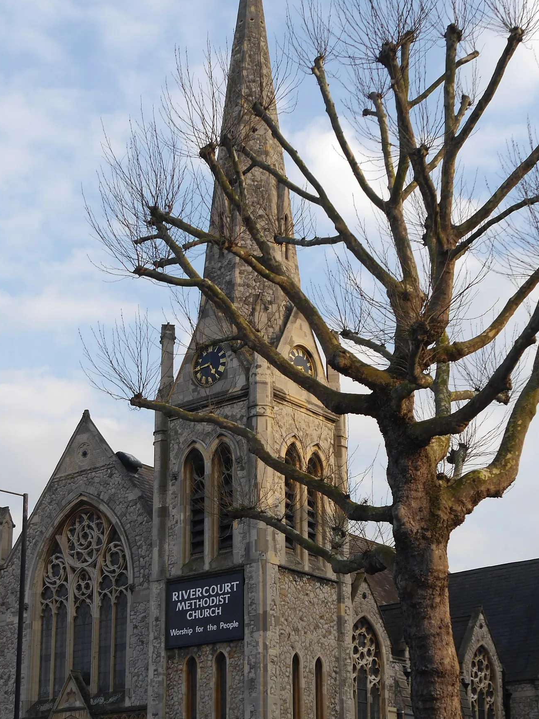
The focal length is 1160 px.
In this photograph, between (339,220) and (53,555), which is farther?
(53,555)

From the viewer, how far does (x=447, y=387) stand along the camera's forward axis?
612 inches

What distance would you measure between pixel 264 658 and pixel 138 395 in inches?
452

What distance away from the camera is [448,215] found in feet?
48.5

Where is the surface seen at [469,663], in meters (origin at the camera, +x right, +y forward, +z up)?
(6.60, 37.52, -10.00)

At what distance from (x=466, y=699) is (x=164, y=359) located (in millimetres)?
14727

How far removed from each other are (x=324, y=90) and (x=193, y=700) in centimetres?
1809

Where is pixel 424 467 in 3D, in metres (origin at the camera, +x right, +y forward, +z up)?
(1.89, 14.06, -1.32)

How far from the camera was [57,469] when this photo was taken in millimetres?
36161

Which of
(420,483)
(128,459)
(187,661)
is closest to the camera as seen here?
(420,483)

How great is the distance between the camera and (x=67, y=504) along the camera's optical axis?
35.1 meters

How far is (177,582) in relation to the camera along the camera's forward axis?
30.5m

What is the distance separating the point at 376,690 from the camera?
3327 cm

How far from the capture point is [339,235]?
15.6 m

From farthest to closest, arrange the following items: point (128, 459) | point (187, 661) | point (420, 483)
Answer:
point (128, 459), point (187, 661), point (420, 483)

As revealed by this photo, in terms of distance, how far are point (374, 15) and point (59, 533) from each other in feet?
77.1

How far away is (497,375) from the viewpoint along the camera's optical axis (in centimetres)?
1295

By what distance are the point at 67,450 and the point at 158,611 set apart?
736 cm

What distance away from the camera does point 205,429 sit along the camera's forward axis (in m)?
31.7

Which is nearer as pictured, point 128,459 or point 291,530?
point 291,530

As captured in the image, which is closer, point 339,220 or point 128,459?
point 339,220

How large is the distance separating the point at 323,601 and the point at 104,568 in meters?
6.89

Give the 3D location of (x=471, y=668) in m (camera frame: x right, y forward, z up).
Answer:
(6.70, 37.73, -10.23)
